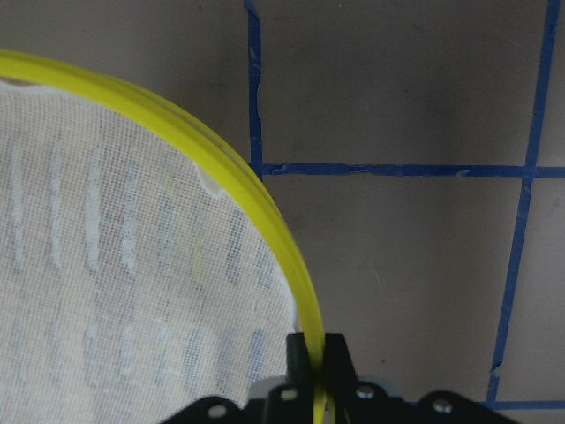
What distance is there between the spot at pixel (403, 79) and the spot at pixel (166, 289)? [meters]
Roughly 0.258 m

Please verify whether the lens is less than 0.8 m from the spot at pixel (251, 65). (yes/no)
Yes

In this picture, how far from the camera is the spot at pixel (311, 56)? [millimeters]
Roughly 327 mm

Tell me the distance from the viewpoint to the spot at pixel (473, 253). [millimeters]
Roughly 370 mm

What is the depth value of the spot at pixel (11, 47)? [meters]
Roughly 0.322 m

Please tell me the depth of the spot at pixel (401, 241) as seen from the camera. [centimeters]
Roughly 36.6 cm

